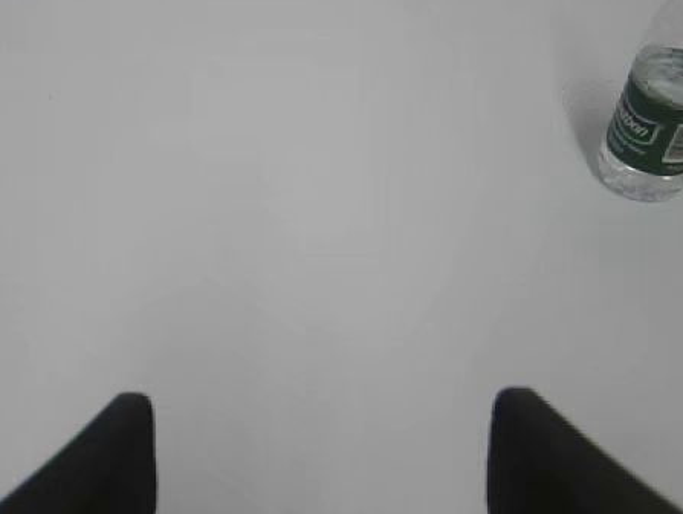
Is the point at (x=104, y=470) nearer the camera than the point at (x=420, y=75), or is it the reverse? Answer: the point at (x=104, y=470)
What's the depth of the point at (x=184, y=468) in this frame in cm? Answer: ~36.9 centimeters
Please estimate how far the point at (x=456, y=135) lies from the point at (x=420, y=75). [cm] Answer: ~7.3 centimeters
